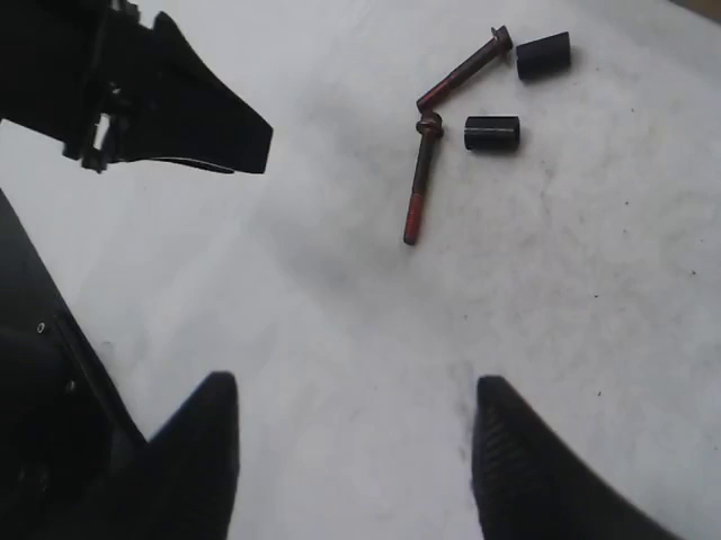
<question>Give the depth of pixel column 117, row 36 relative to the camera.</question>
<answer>0.215m</answer>
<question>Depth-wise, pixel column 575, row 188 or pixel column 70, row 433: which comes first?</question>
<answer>Pixel column 575, row 188</answer>
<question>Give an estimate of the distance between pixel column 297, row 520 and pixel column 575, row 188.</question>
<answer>0.248m</answer>
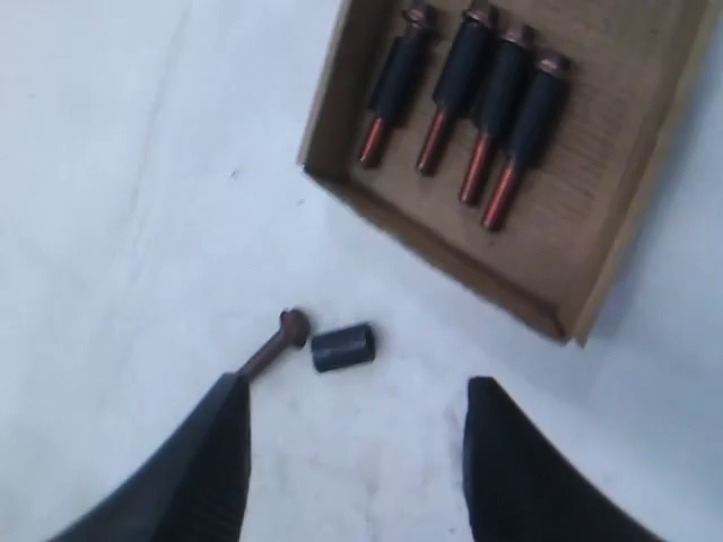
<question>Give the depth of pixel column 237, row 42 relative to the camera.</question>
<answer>0.295m</answer>
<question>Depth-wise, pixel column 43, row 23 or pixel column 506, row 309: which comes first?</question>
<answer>Pixel column 506, row 309</answer>
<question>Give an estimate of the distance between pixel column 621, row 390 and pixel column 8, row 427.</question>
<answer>0.388m</answer>
